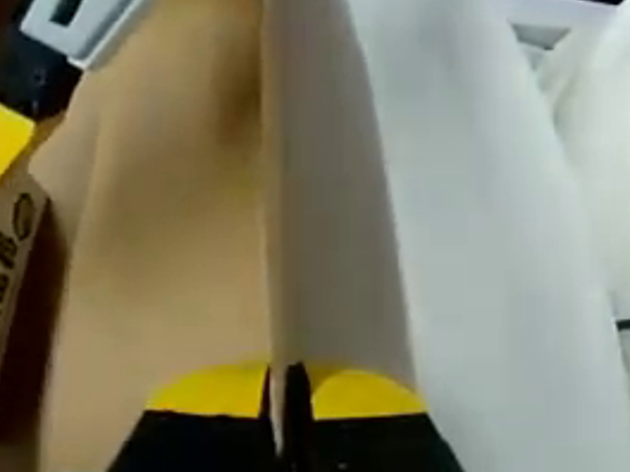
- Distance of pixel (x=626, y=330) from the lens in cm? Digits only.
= 19.6
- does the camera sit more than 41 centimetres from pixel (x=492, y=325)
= no
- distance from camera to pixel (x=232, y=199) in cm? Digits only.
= 19.2
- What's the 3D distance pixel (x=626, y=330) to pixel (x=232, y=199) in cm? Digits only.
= 18.5
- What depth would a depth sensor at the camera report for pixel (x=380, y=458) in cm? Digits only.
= 7.7
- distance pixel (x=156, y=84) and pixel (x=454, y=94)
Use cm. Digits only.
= 14.1
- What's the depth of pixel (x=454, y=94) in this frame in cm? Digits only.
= 21.9
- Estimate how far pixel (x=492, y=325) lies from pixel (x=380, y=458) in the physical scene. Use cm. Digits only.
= 11.1
